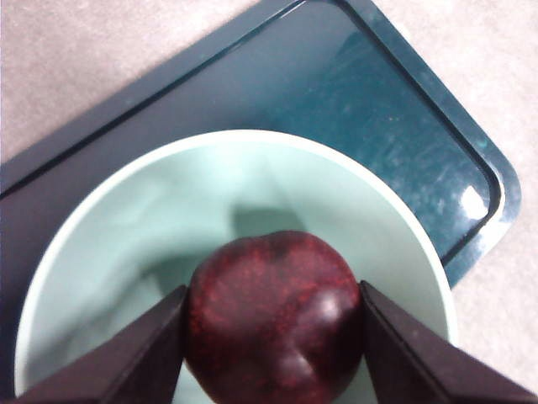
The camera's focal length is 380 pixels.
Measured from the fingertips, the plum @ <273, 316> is 2.9 centimeters away.
